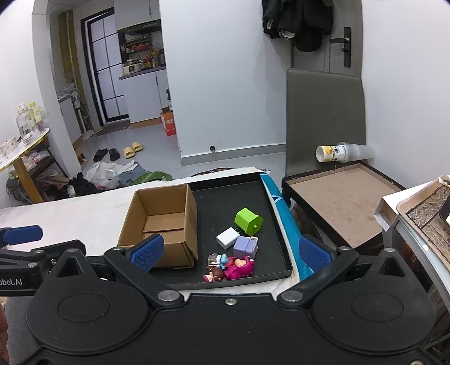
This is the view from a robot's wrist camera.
Query: How far does the camera sit from the white cube charger? Give it in inches.
Result: ~19.4 in
Query: How far does the camera sit from the cardboard box seen at 168,126? Give it in inches.
Result: ~86.1 in
Query: How far does the camera sit from the purple toy seen at 246,246? Give it in inches.
Result: ~17.5 in
Query: How far does the camera sit from the black tray seen at 219,198? Give it in inches.
Result: ~25.3 in
Query: Could a parallel gripper set to 1 in close around the purple toy seen at 246,246?
Result: No
